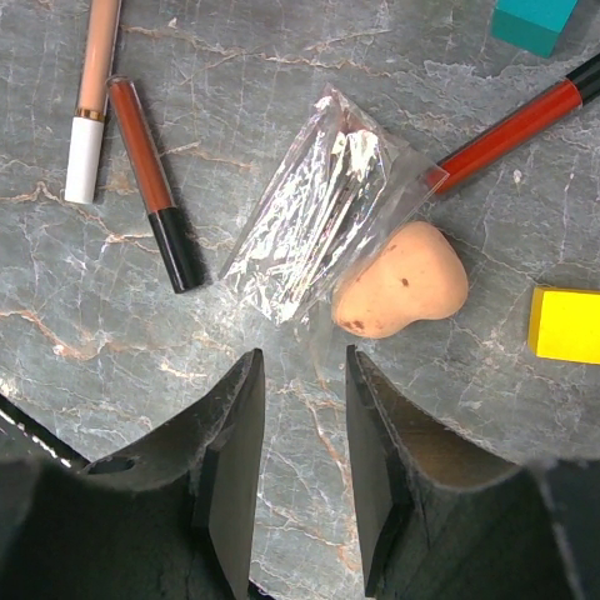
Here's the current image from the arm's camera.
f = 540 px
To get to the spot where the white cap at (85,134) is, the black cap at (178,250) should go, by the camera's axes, 2 inches to the left, 2 inches up and 0 inches forward.
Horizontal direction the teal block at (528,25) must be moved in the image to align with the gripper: left.
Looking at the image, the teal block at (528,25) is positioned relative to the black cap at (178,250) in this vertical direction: up.
